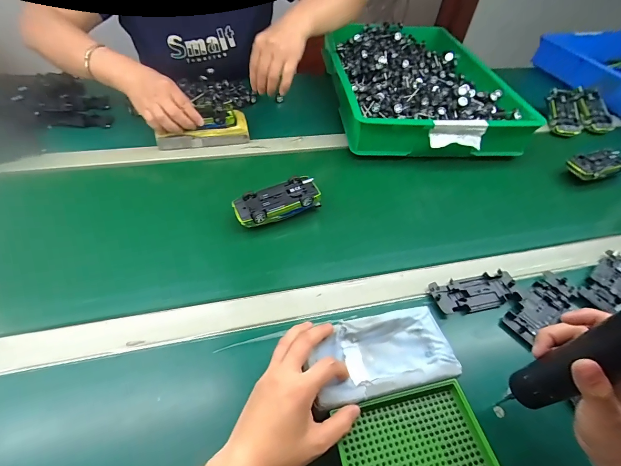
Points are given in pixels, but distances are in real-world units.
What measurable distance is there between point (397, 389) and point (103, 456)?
0.930ft

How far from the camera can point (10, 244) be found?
1.709 feet

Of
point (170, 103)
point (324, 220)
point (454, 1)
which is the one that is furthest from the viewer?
point (454, 1)

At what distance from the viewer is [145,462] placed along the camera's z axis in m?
0.300

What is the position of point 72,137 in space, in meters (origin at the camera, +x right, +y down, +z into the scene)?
(-0.435, -0.175, 0.592)

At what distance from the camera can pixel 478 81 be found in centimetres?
79.6

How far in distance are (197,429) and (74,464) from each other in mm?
110

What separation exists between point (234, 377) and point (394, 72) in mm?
715

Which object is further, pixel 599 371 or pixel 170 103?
pixel 170 103

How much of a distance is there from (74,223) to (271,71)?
1.434 ft

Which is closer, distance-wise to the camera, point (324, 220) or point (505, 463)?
point (505, 463)

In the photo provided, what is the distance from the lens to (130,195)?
0.621 meters

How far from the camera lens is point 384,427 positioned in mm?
313

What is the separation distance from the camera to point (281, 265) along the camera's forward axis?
2.413 feet

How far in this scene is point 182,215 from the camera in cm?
66.9

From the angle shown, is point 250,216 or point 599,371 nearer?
point 599,371

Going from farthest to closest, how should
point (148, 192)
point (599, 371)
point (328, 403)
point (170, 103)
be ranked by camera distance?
point (148, 192), point (170, 103), point (328, 403), point (599, 371)

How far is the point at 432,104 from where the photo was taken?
66.3 cm

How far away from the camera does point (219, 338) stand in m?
0.374

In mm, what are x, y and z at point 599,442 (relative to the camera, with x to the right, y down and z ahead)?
(215, 155, 240)

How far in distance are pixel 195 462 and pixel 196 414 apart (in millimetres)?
40

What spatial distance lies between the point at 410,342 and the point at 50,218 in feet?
1.986

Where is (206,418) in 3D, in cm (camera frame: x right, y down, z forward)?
(-10.3, 18.4, 32.1)
